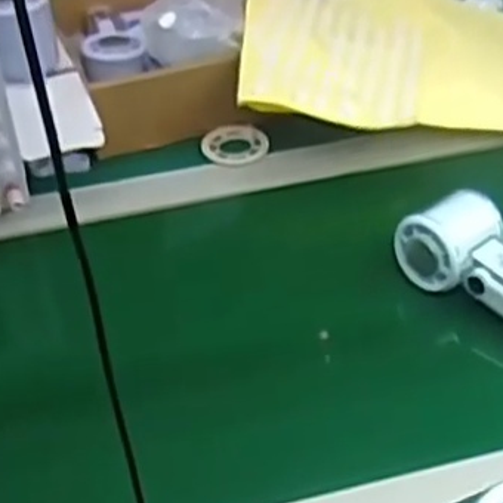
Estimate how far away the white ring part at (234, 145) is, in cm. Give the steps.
Edge pixels: (200, 146), (269, 143)
Real span ≈ 6.0 cm
Apparent span = sqrt((269 - 200)^2 + (146 - 143)^2) = 69 px
Focal length ≈ 890 px
Depth = focal length * real span / apparent span = 890 * 6.0 / 69 = 77.4 cm
